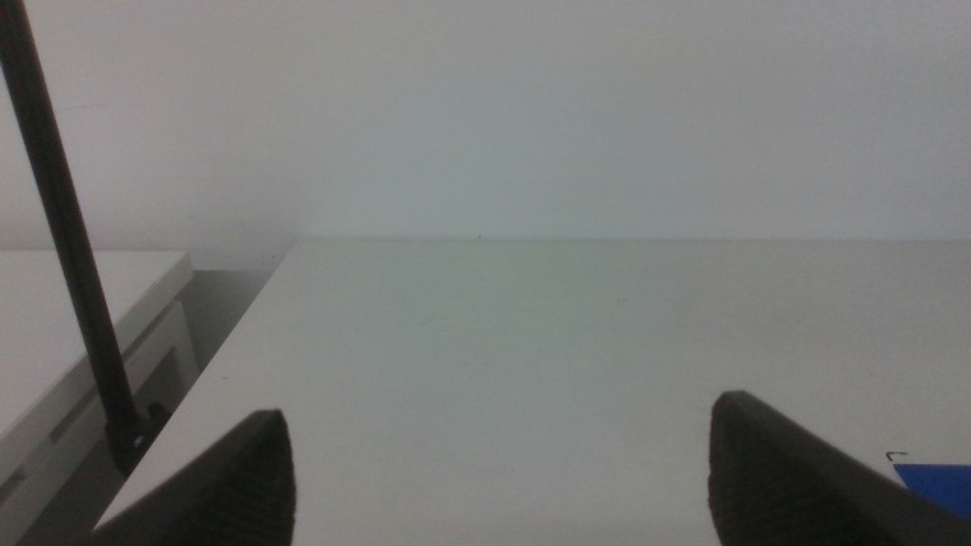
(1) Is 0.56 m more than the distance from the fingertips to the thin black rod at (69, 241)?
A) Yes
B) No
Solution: A
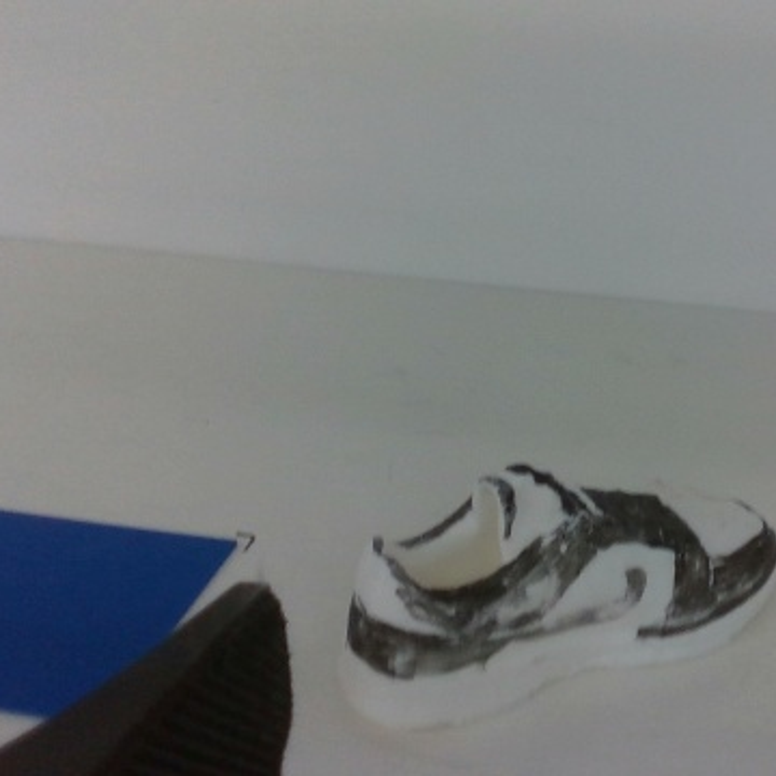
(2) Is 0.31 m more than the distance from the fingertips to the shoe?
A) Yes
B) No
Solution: A
